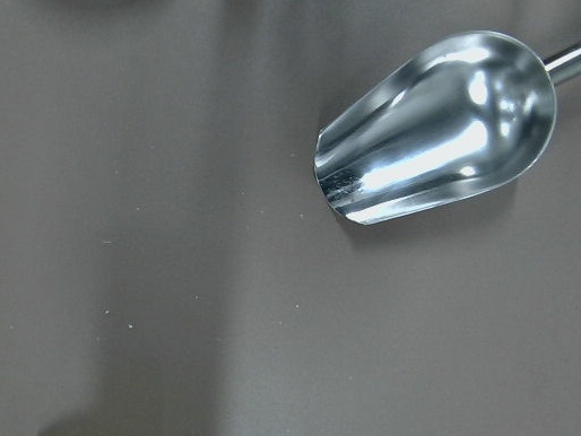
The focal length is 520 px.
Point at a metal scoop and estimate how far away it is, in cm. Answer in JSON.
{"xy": [436, 127], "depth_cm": 33.2}
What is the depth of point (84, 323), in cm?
37.0
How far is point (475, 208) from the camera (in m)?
0.35
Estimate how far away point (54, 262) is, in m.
0.37
